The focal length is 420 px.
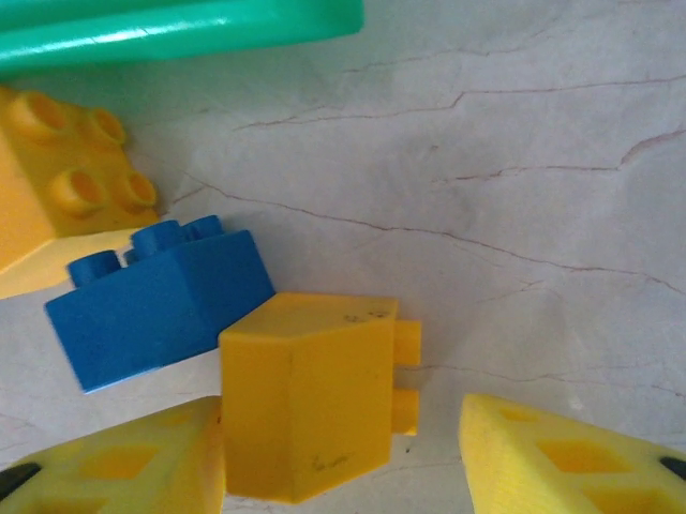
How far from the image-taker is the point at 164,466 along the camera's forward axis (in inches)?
2.48

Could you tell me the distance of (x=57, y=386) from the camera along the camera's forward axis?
4.75 inches

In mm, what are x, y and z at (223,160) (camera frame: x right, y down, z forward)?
(-27, -23, 99)

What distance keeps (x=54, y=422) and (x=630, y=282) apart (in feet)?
0.509

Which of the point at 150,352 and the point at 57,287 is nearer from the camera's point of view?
the point at 150,352

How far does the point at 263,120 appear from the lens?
96mm

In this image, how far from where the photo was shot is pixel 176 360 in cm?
7.8

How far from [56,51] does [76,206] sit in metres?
0.026

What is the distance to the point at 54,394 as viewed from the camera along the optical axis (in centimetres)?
12.1

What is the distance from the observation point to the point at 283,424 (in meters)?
0.070

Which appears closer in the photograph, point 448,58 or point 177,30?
point 177,30

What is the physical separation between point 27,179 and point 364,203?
0.065 metres

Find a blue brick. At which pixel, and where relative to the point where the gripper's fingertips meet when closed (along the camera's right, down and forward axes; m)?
(161, 306), offset (-0.034, -0.026, -0.016)

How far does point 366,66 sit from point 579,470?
0.086m

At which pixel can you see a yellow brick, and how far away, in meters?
(306, 396), 0.071 meters

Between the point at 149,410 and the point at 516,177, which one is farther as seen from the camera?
the point at 149,410

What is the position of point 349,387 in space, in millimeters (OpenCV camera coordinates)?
(2, 23, 76)

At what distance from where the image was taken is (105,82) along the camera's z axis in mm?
102

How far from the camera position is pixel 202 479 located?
7.5cm
